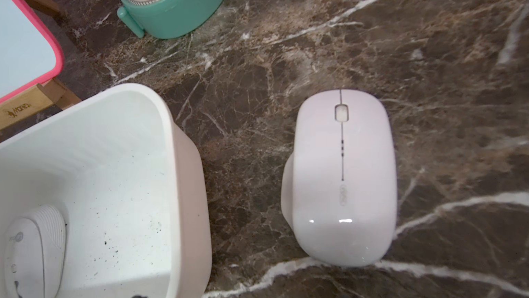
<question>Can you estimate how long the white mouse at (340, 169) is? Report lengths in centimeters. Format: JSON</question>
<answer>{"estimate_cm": 10.8}</answer>
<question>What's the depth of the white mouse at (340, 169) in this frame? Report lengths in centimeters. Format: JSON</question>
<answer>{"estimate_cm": 13.4}</answer>
